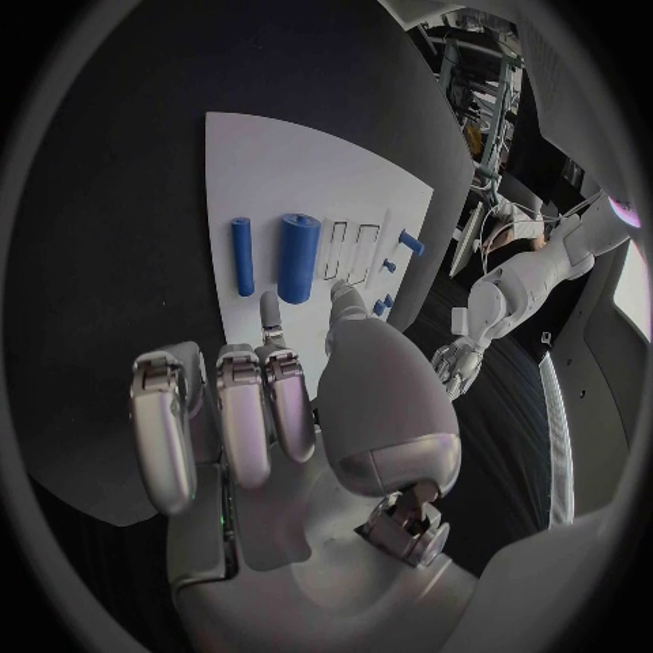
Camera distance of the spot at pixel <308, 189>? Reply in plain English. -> That's 0.147m.
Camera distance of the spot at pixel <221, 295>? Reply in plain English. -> That's 0.142m.
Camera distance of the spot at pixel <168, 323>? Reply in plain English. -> That's 0.120m.
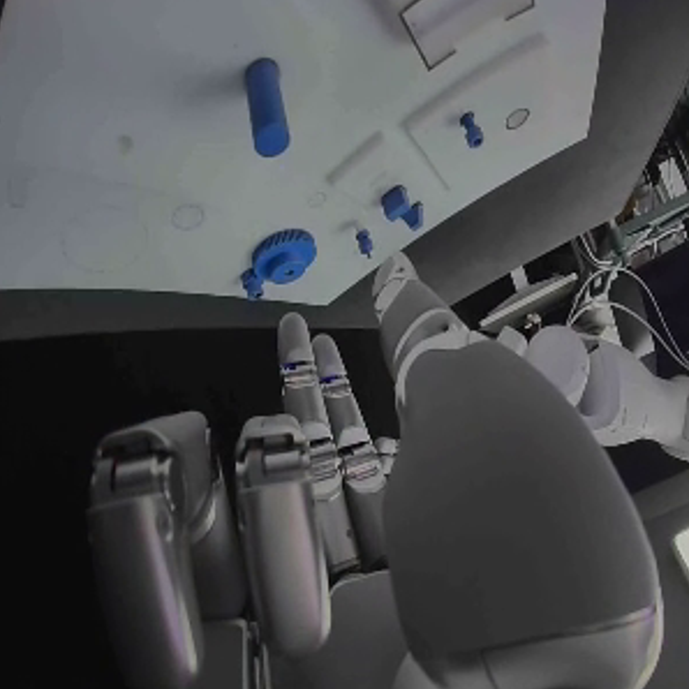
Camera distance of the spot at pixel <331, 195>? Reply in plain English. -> That's 0.252m.
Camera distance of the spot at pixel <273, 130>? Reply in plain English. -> That's 0.124m.
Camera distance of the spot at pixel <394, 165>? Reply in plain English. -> That's 0.238m.
